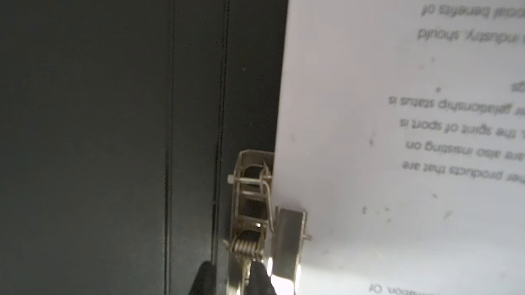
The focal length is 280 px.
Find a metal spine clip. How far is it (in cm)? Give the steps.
Position in the image: (267, 229)
Opposite edges: (230, 255), (299, 256)
Apparent span = sqrt((299 - 230)^2 + (256 - 255)^2) = 69 px
True span: about 2.5 cm
Depth = focal length * true span / apparent span = 280 * 2.5 / 69 = 10.1 cm
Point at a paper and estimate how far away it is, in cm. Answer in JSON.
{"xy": [454, 150], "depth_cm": 8.7}
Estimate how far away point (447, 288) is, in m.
0.094
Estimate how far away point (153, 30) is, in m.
0.101
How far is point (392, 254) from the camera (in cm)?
9.5
